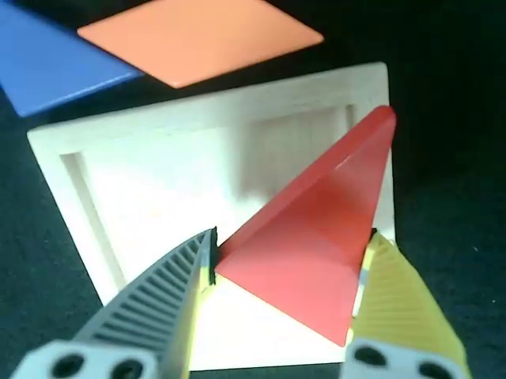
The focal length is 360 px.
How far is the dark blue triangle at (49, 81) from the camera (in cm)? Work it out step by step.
Actual size ≈ 3.2 cm
Edges: (32, 115), (75, 32)
Apparent size = √((75 - 32)² + (115 - 32)²) = 93 px
Depth = focal length × actual size / apparent size = 360 × 3.2 / 93 = 12.4 cm
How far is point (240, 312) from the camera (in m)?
0.16
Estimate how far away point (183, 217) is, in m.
0.14
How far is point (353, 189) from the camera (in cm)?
10.0
